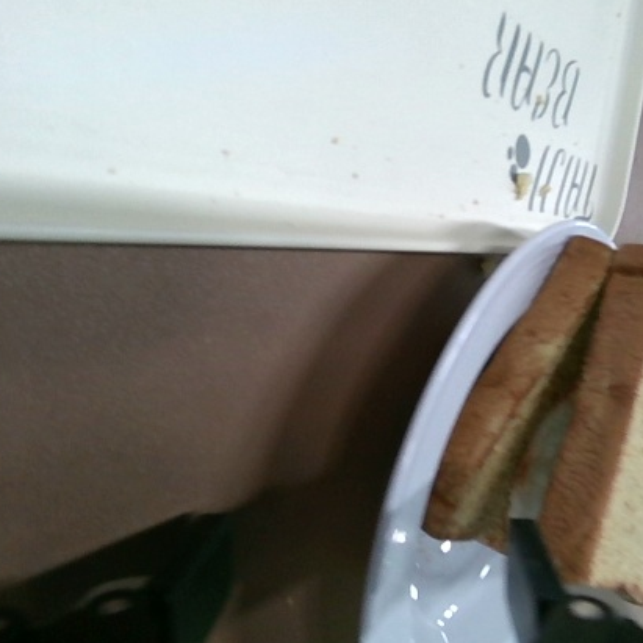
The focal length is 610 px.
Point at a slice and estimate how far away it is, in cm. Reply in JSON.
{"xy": [532, 368], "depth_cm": 20.3}
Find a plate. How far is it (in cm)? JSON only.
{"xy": [438, 639], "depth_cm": 22.8}
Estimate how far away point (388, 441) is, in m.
0.210
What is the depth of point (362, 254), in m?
0.180
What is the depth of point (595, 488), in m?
0.175
